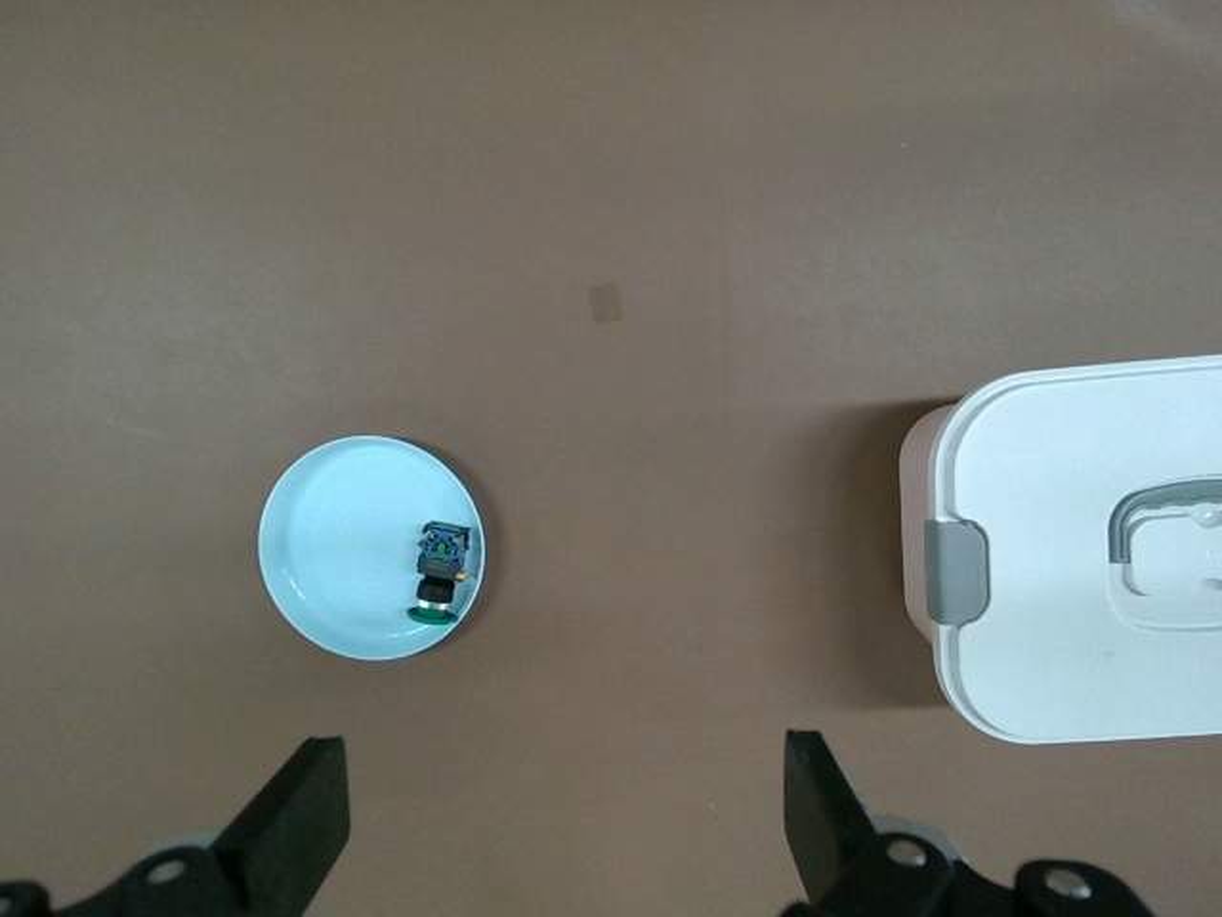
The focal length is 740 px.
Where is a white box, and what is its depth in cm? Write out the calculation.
Location: (1089, 556)
Edges: (1061, 369), (1061, 742)
Apparent size = 742 - 369 = 373 px
Physical size ≈ 23.4 cm
Depth = focal length × physical size / apparent size = 740 × 23.4 / 373 = 46.4 cm
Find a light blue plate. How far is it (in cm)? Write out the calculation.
Location: (344, 556)
Edges: (258, 548), (485, 548)
Apparent size = 485 - 258 = 227 px
Physical size ≈ 18.6 cm
Depth = focal length × physical size / apparent size = 740 × 18.6 / 227 = 60.6 cm
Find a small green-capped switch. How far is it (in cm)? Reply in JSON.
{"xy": [443, 572], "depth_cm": 58.5}
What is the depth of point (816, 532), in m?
0.609
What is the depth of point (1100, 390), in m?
0.440
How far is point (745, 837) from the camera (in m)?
0.634
